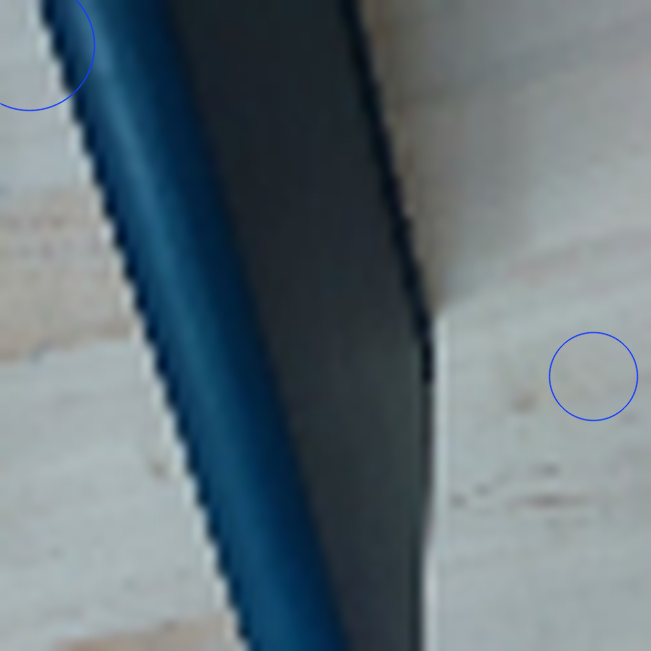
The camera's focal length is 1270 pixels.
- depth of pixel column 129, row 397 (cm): 37
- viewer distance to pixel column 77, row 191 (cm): 35
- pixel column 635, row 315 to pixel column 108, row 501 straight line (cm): 16
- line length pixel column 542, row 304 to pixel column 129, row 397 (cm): 12
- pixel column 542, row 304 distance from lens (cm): 35
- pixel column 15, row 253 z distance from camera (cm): 36
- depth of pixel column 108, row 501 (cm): 38
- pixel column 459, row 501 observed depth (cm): 37
